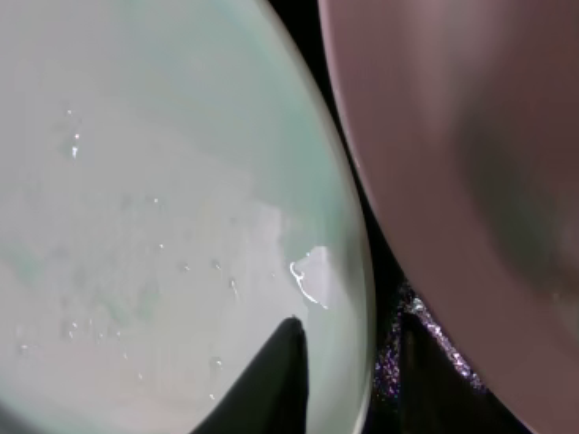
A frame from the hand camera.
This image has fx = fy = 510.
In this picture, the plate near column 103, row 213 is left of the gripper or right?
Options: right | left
left

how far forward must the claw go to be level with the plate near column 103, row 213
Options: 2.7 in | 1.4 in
1.4 in

